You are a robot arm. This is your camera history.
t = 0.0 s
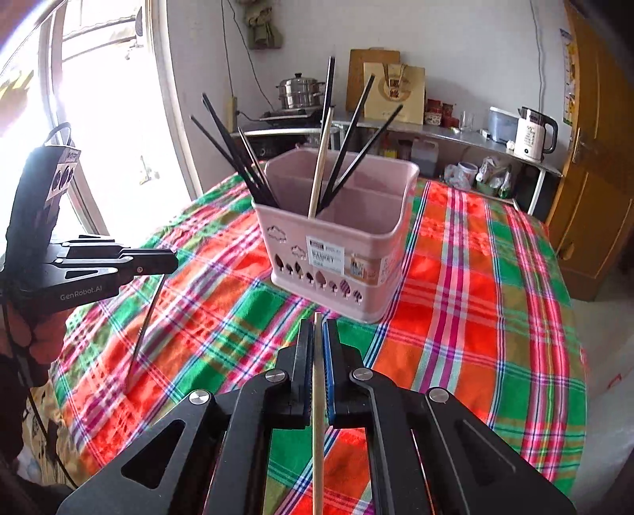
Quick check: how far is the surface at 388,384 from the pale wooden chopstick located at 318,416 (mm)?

51

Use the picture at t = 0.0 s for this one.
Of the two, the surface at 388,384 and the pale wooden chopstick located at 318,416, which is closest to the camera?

surface at 388,384

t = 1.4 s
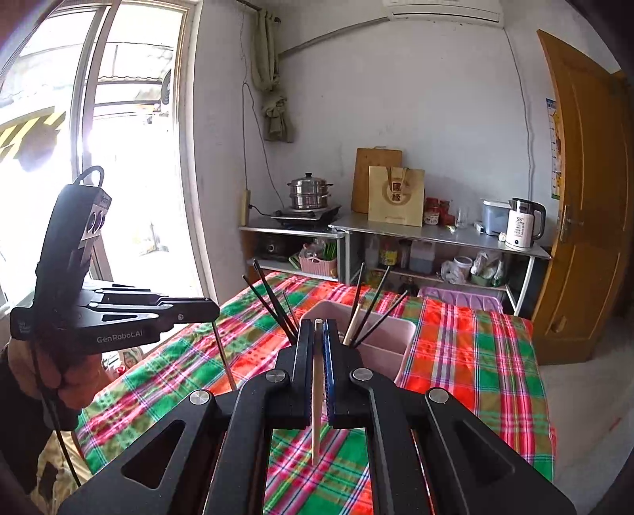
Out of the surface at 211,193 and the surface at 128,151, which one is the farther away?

surface at 128,151

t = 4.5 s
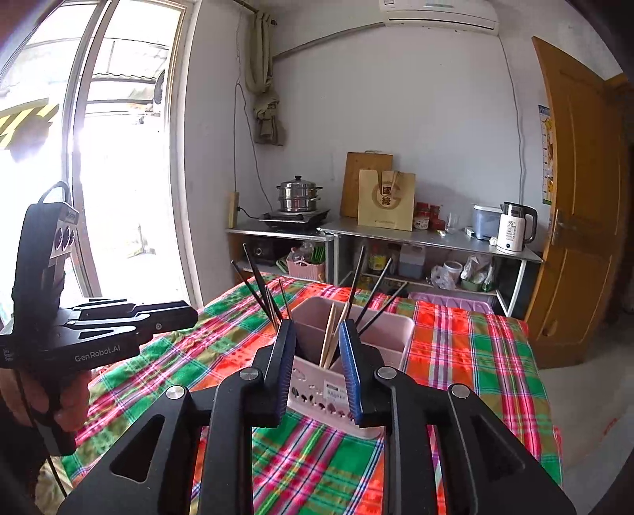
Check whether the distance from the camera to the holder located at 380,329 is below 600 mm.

Yep.

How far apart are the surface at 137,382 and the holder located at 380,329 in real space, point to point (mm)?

424

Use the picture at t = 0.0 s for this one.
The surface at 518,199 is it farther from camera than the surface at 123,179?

Nope.

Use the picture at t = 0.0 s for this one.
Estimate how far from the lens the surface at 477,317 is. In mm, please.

231

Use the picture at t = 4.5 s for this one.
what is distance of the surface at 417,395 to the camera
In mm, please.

67

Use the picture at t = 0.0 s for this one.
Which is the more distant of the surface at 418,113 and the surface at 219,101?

surface at 219,101

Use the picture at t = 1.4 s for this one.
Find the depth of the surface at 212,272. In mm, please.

1472

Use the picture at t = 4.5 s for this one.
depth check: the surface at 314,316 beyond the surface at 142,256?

Nope.

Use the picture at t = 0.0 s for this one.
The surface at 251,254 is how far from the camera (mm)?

345

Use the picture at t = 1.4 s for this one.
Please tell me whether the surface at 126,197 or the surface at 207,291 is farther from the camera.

surface at 126,197

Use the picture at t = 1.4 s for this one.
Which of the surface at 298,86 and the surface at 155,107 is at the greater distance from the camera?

surface at 155,107

